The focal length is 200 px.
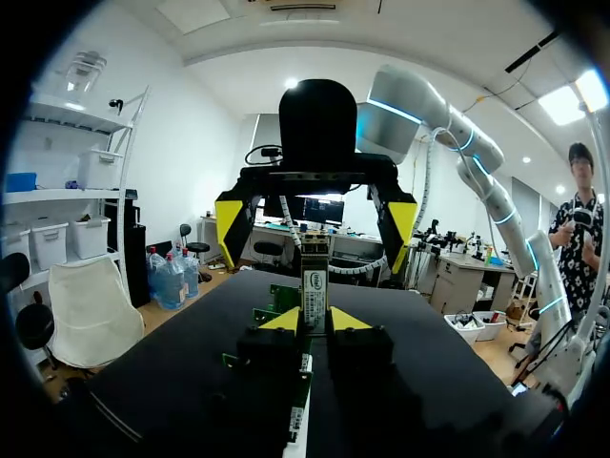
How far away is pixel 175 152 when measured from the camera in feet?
5.951

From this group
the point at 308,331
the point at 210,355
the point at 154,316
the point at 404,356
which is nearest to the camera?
the point at 308,331

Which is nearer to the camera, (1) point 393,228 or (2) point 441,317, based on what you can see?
(1) point 393,228

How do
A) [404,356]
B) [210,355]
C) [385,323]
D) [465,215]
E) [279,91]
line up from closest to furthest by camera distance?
[210,355]
[404,356]
[385,323]
[279,91]
[465,215]

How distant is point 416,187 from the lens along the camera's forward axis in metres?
2.837

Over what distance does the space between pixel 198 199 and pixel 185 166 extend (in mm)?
555

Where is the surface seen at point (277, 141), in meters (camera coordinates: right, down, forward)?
(-0.601, -1.517, 3.043)

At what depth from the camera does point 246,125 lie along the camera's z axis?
10.120 ft

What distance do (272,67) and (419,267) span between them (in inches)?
121.70

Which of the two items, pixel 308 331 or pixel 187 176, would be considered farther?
pixel 187 176

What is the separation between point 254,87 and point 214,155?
115.3 centimetres

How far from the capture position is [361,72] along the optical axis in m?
1.581

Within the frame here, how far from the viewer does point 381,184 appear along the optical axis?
0.513 feet

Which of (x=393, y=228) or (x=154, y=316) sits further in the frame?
(x=154, y=316)

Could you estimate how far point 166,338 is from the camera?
25.5cm

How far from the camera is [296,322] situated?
9.3 cm

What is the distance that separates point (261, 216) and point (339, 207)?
1263 mm

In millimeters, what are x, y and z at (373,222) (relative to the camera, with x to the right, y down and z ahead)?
(896, -161, 2958)

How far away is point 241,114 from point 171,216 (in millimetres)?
2178

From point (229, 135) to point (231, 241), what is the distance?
11.161 feet

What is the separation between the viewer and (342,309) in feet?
1.710

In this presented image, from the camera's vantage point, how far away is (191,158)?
6.939 feet

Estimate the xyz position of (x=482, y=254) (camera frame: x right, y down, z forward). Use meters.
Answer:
(2.497, 0.309, 2.183)
